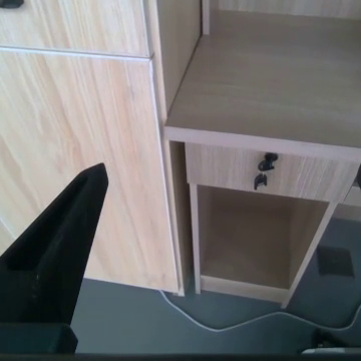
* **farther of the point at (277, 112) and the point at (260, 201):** The point at (260, 201).
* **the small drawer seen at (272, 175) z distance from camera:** 55.9 cm.
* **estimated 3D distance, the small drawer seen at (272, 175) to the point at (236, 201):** 54.9 cm.
